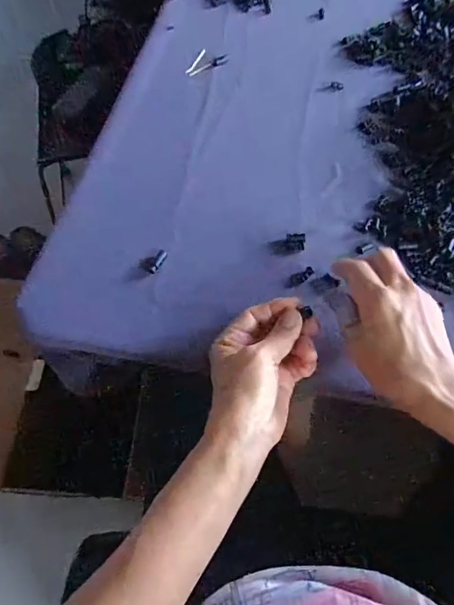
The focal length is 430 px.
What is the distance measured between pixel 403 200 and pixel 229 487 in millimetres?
322

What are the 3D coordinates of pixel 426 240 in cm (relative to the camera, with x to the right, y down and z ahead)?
(18.7, -5.8, 40.4)

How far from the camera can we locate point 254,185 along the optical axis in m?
0.46

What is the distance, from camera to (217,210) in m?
0.45

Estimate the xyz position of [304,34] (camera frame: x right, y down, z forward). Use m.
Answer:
(0.107, -0.373, 0.598)

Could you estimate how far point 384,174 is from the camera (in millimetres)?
457

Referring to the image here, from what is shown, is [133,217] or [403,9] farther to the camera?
[403,9]

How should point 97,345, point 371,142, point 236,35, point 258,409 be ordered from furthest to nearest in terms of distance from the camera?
1. point 236,35
2. point 371,142
3. point 97,345
4. point 258,409

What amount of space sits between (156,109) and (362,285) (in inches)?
14.05

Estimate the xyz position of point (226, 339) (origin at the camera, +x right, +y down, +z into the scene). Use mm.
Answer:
(0, 28, 327)

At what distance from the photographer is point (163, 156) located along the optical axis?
48.3 centimetres

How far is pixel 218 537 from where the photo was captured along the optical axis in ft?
0.92

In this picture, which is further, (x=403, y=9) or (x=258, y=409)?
(x=403, y=9)

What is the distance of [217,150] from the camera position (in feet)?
1.60

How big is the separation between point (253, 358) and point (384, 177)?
277 millimetres

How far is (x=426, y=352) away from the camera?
28.7 cm

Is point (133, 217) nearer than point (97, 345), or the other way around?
point (97, 345)

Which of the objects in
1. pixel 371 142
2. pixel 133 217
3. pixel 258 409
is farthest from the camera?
pixel 371 142

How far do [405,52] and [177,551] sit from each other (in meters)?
0.61

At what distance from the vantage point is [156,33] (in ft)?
2.01

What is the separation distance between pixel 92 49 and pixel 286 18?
0.46m

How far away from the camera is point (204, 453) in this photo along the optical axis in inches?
11.01

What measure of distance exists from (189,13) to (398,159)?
0.41 meters
